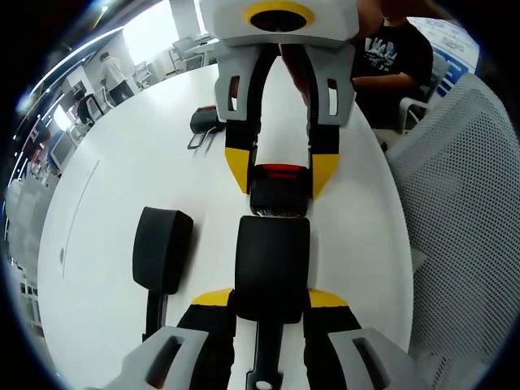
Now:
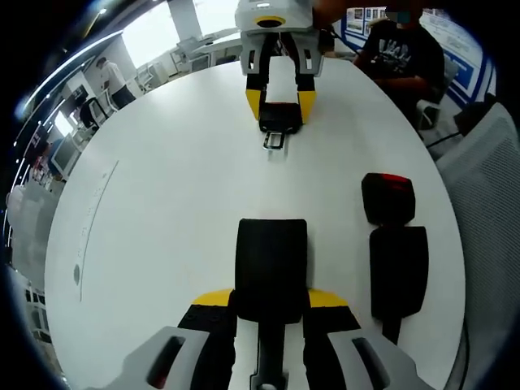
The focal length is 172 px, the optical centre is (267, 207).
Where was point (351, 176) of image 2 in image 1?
hidden
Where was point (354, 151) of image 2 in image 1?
[275, 141]
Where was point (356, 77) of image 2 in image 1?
hidden
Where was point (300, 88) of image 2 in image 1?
moved
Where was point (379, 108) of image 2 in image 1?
hidden
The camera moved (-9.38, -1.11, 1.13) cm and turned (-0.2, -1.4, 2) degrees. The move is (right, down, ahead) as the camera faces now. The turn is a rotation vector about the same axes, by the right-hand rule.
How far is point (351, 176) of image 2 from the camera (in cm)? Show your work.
In image 1: hidden, so can't triangulate
Estimated depth: about 16.6 cm
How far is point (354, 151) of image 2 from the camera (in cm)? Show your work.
In image 1: (275, 141)
Lens distortion: too large to triangulate
Estimated depth: about 18.1 cm
